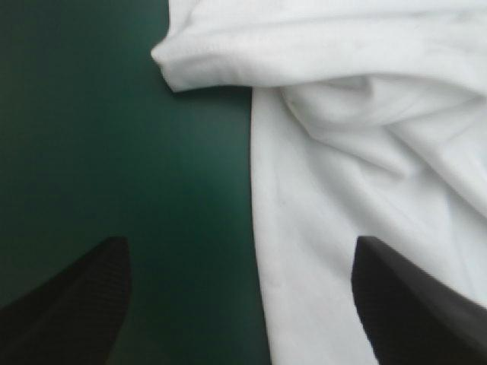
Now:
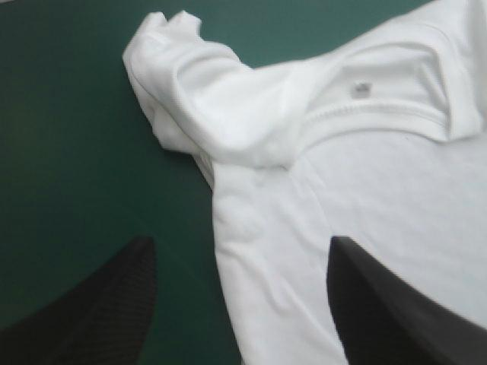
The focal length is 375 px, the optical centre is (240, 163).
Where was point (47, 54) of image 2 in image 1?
out of view
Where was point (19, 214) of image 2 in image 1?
out of view
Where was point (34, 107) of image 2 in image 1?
out of view
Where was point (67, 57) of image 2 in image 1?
out of view
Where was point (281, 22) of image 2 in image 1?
out of view
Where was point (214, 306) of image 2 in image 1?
out of view
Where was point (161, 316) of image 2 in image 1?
out of view
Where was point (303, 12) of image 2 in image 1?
out of view
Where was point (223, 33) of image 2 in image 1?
out of view
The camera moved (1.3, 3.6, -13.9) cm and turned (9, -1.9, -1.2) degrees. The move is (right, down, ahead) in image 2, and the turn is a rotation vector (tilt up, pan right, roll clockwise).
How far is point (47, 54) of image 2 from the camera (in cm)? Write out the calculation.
Same point in image 1: out of view, so can't triangulate
Depth by eye ≈ 32.8 cm
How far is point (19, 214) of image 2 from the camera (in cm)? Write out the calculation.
Same point in image 1: out of view, so can't triangulate
Depth by eye ≈ 30.4 cm
